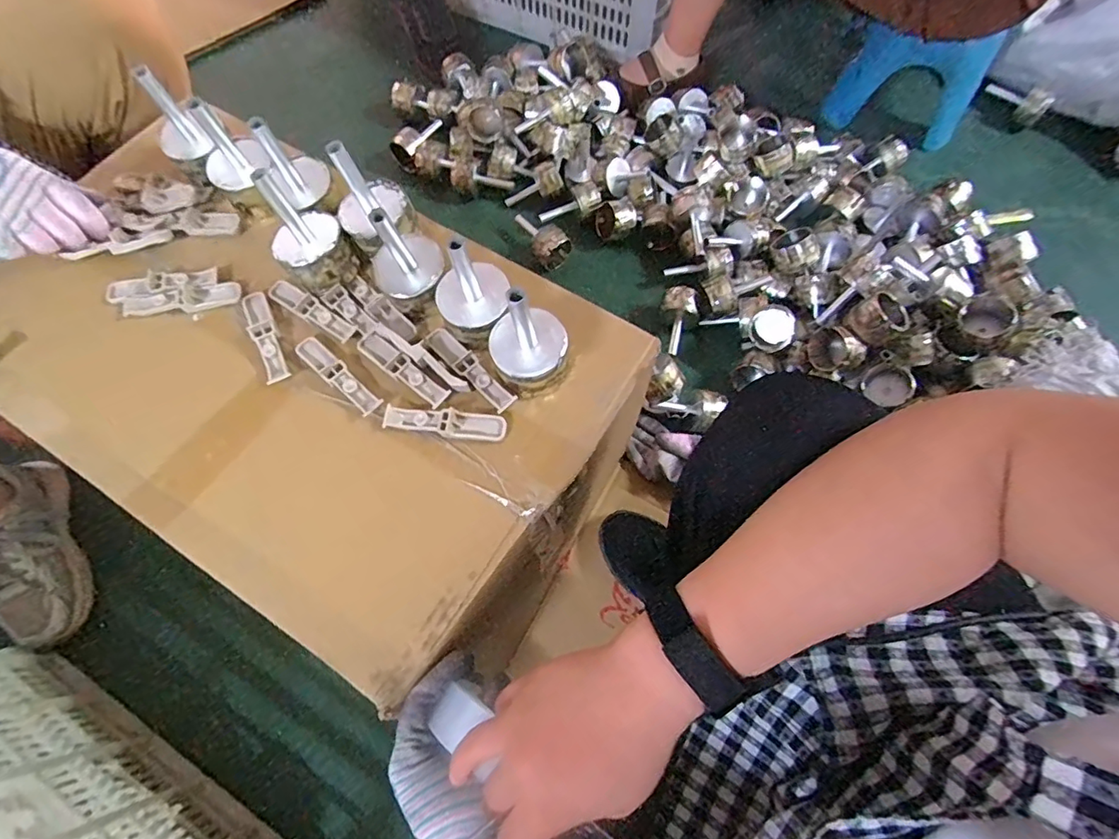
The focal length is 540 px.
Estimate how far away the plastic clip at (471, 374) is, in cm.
45.8
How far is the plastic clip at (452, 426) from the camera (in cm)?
44.0
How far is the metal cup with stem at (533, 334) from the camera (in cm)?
41.2
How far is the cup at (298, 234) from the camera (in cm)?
45.2
